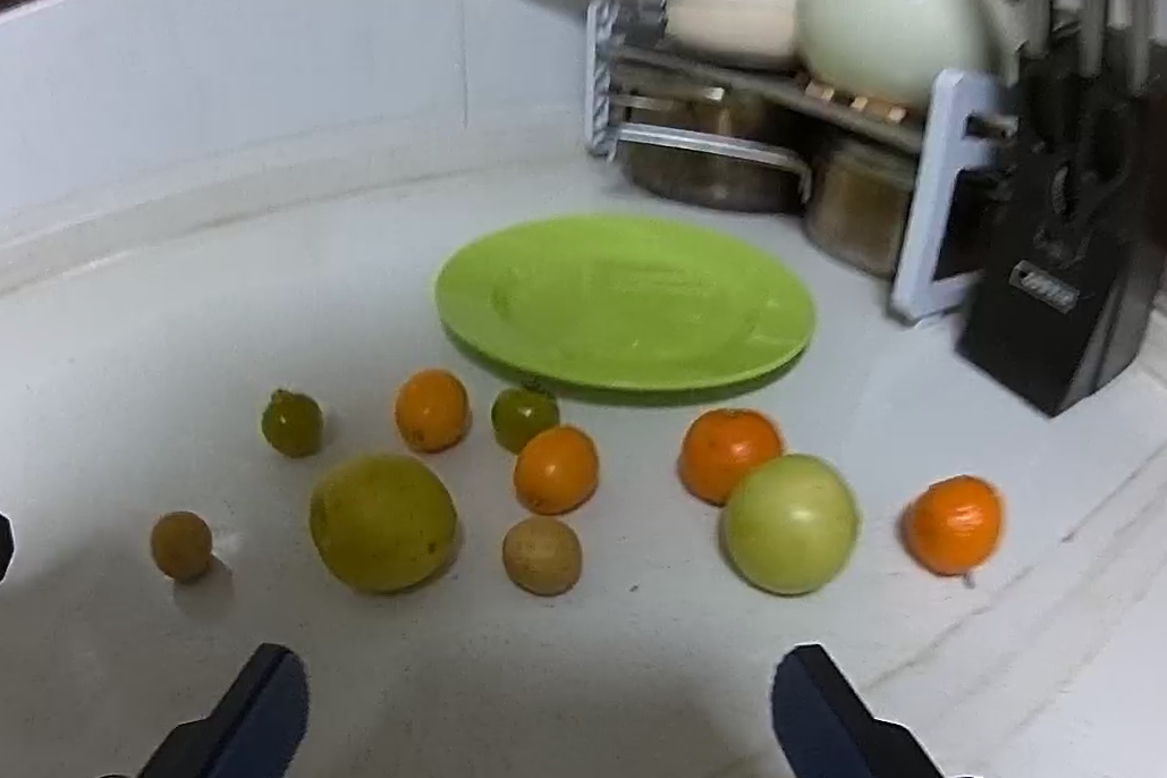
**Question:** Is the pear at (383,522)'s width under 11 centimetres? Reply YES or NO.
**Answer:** YES

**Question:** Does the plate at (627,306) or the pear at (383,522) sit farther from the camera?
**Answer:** plate

